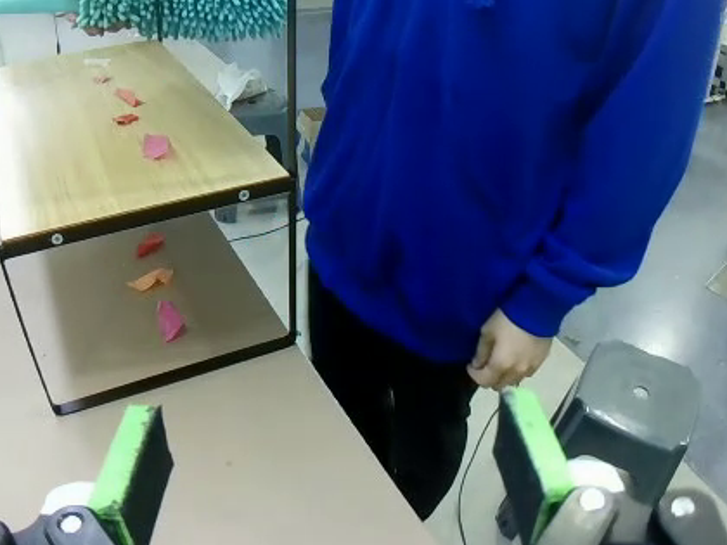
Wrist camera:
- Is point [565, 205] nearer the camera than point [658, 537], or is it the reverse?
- Point [658, 537]
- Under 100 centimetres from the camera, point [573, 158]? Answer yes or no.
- Yes
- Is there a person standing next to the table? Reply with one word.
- Yes
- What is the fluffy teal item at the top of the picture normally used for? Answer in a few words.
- Dusting or wiping surfaces.
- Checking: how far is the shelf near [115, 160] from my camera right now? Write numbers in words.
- Forty-three centimetres
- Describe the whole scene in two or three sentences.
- A small wooden shelf with a black metal frame stands on a table, with crumpled scraps of pink, red and orange scattered on top of it and underneath. A fluffy teal duster is at the top of the view, above the shelf. A person in a blue top and black trousers stands beside the table, and two gripper fingers with green edges show at the bottom.
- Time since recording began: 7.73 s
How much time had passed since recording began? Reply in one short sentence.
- 7.73 seconds had passed since recording began.
